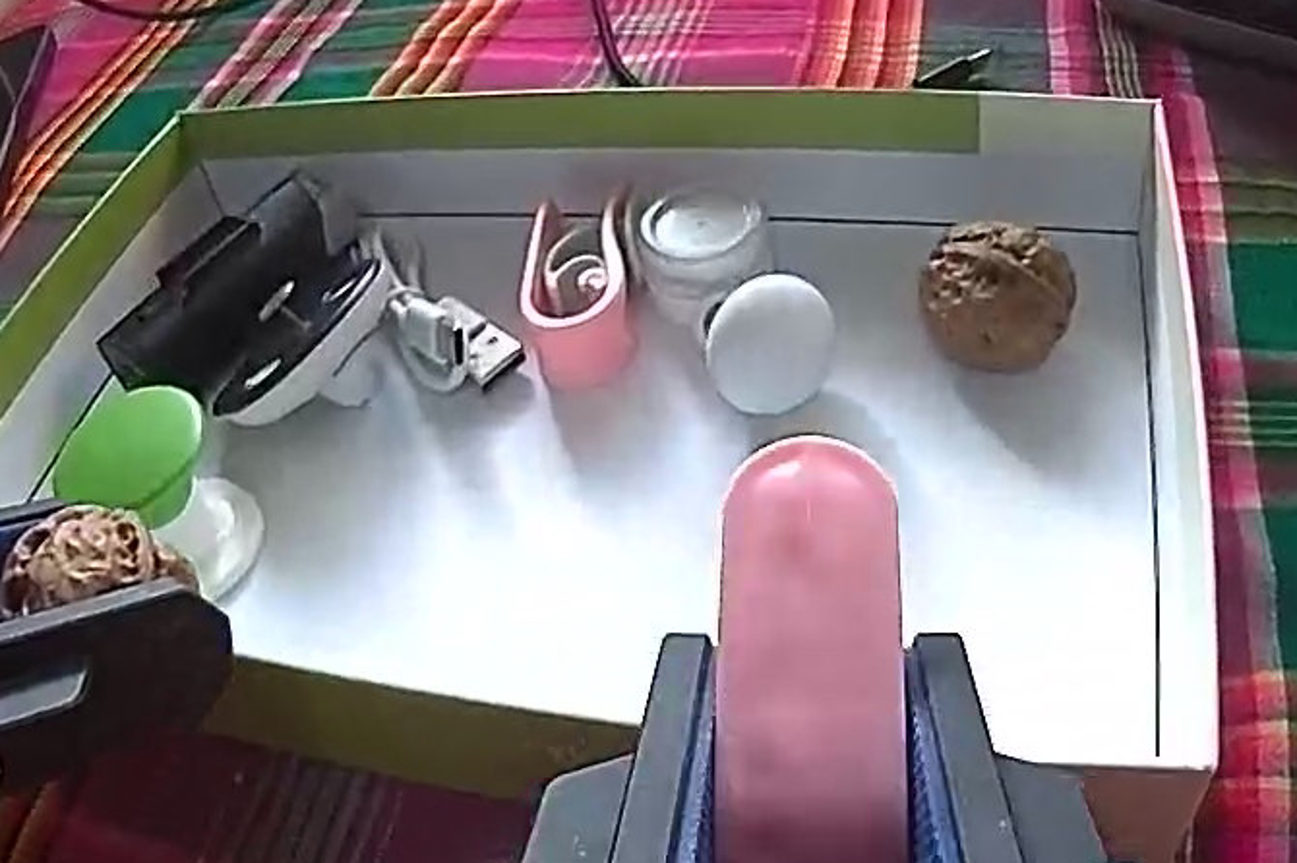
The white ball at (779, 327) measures 0.02 m across.
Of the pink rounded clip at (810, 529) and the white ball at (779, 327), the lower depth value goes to the pink rounded clip.
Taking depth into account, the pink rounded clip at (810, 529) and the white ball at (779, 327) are 0.10 m apart.
